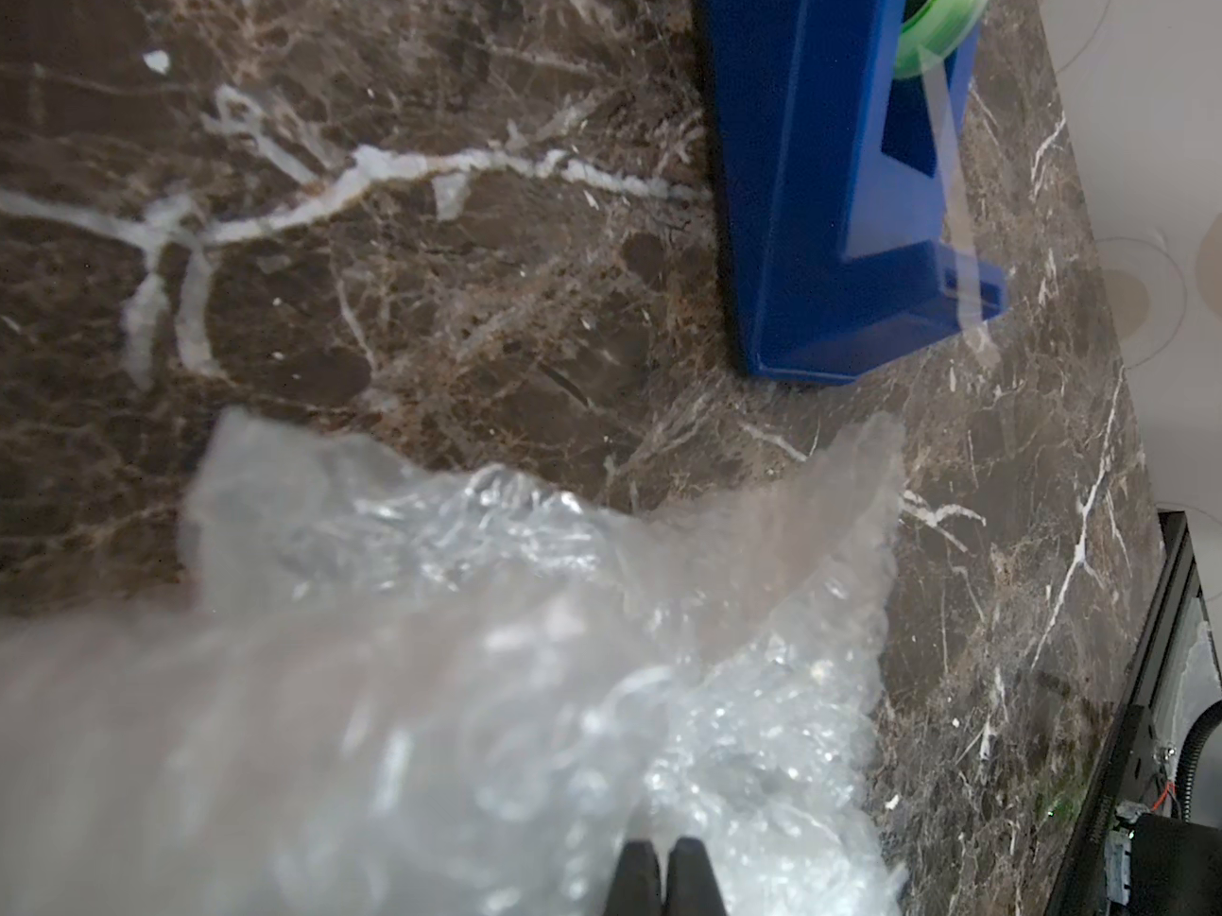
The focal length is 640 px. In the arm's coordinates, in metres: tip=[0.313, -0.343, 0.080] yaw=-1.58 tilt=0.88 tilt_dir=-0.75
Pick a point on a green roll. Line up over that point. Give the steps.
Green roll: at (956, 8)
Where the gripper would land: (481, 782)
Gap right in the picture ≈ 0.093 m
Gap up in the picture ≈ 0.186 m
Picture right, in the arm's axes = (cos(yaw), sin(yaw)) = (cos(-1.58), sin(-1.58)) = (-0.009, -1.000)
Picture up, in the arm's axes = (-sin(yaw), cos(yaw)) = (1.000, -0.009)
Move = gap right * picture right + gap up * picture up = 0.093 * (-0.009, -1.000) + 0.186 * (1.000, -0.009) = (0.185, -0.095) m
New position = tip + move = (0.313, -0.343) + (0.185, -0.095) = (0.498, -0.438) m
Length of the move = sqrt(0.185^2 + (-0.095)^2) = 0.208 m
Lined up before the move (within 0.02 m)? 0.208 >= 0.02, so no
